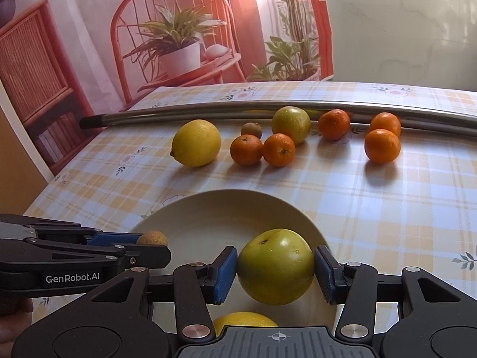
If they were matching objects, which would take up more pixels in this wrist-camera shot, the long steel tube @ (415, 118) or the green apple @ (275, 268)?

The green apple

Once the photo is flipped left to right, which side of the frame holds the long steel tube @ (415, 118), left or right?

Left

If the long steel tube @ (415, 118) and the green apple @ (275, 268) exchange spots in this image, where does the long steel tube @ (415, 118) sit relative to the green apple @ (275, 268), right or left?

Left

